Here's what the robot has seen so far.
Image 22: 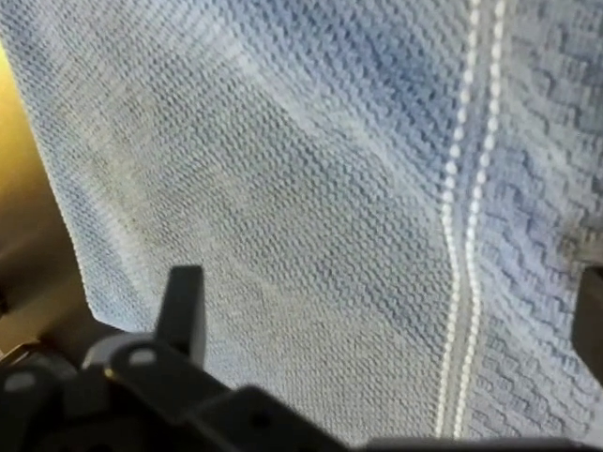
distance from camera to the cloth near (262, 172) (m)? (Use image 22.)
0.285 meters
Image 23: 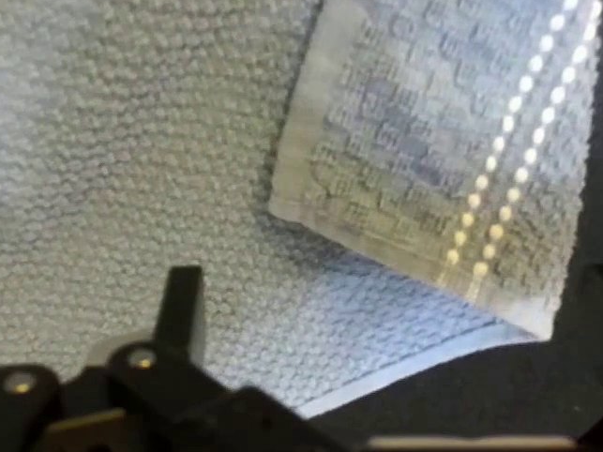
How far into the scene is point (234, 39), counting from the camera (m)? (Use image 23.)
0.181 meters
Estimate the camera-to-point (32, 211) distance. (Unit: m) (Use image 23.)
0.195 meters
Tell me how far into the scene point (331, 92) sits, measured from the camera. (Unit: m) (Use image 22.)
0.229 meters
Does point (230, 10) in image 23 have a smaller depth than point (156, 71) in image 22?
yes
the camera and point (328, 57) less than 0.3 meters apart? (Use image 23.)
yes
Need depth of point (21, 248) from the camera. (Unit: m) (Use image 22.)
0.609 meters
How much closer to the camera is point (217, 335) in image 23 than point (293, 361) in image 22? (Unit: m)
0.146 meters
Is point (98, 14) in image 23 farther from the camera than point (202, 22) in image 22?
no
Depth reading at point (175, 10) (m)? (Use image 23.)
0.176 meters
